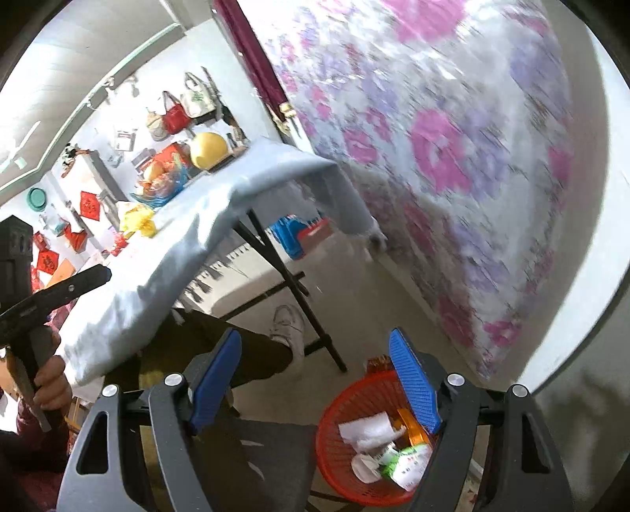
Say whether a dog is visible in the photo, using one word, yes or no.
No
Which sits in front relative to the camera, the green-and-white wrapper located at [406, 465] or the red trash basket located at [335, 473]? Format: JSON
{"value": "green-and-white wrapper"}
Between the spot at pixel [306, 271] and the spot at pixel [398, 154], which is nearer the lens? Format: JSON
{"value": "spot at pixel [398, 154]"}
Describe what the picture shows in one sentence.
A gripper with blue ridged pads is held above a red basket of trash on the floor, beside a cloth-covered folding table and a floral curtain, while a person sits nearby holding another black device.
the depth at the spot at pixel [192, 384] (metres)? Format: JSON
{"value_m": 0.070}
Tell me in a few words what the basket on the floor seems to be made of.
Red plastic
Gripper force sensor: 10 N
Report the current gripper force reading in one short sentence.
The gripper force sensor reads 10 N.
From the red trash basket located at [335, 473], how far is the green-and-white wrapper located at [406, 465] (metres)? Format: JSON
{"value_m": 0.109}
